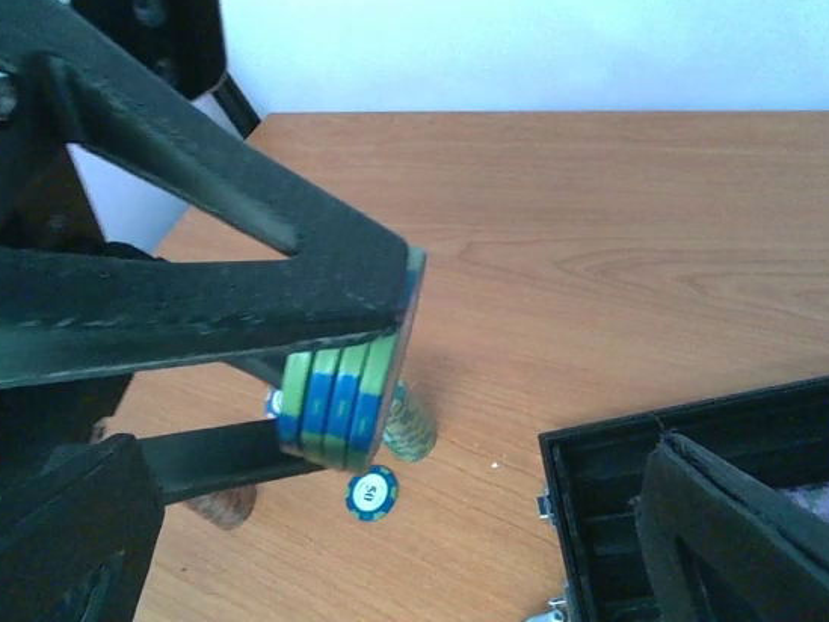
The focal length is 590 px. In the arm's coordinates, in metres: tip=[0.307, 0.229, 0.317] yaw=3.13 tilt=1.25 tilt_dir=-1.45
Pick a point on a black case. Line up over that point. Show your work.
Black case: at (782, 434)
Going straight down, the gripper lands at: (395, 468)
Offset right in the image ≈ 0.129 m
Offset up in the image ≈ 0.127 m
Image right, in the arm's axes = (cos(yaw), sin(yaw)) = (cos(3.13), sin(3.13)) = (-1.000, 0.012)
Image up, in the arm's axes = (-sin(yaw), cos(yaw)) = (-0.012, -1.000)
Move = offset right × image right + offset up × image up = 0.129 × (-1.000, 0.012) + 0.127 × (-0.012, -1.000) = (-0.131, -0.125) m
New position = tip + move = (0.307, 0.229) + (-0.131, -0.125) = (0.176, 0.104) m
Length of the move = √((-0.131)² + (-0.125)²) = 0.181 m
Lined up to begin with (within 0.02 m)? 0.181 ≥ 0.02, so no
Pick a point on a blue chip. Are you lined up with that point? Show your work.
Blue chip: at (373, 492)
Going straight down, the gripper lands at: (395, 468)
Offset right in the image ≈ -0.134 m
Offset up in the image ≈ 0.133 m, after correcting for the viewing angle (in raw pixels, the point is below the landing spot)
Image right, in the arm's axes = (cos(yaw), sin(yaw)) = (cos(3.13), sin(3.13)) = (-1.000, 0.012)
Image up, in the arm's axes = (-sin(yaw), cos(yaw)) = (-0.012, -1.000)
Move = offset right × image right + offset up × image up = -0.134 × (-1.000, 0.012) + 0.133 × (-0.012, -1.000) = (0.132, -0.135) m
New position = tip + move = (0.307, 0.229) + (0.132, -0.135) = (0.439, 0.094) m
Length of the move = √(0.132² + (-0.135)²) = 0.189 m
Lined up (within 0.02 m)? 0.189 ≥ 0.02, so no
